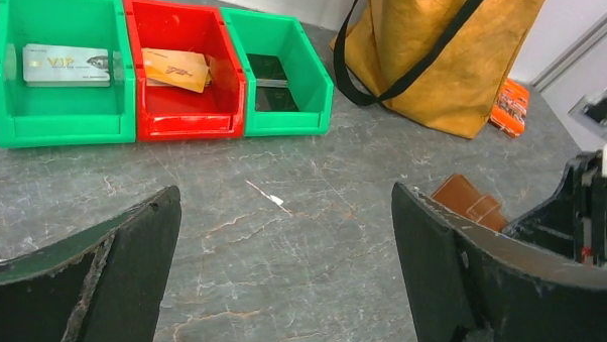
Prompt: Would a 0.5 meters advance of the TCP along its approach vector fall short of the bins at <189, 117>?
Response: No.

Prompt: The bins at <189, 117>, relative to the gripper: left side or right side?
Response: left

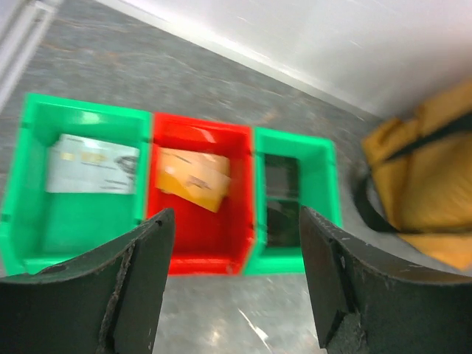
Prompt: Would a 0.2 meters advance of the TCP along its approach vector fall short of the pale grey card at <92, 164>?
Response: No.

Prompt: The red bin at <210, 236>, relative to the gripper: left side or right side?
Response: left

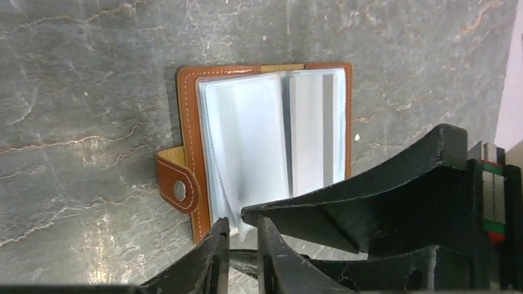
Prompt: Would a 0.1 meters advance of the TCP along its approach vector fall short of the opened card holder at <187, 113>?
Response: No.

Prompt: The brown leather card holder at <264, 139>, relative to the gripper: left side or right side?
Response: right

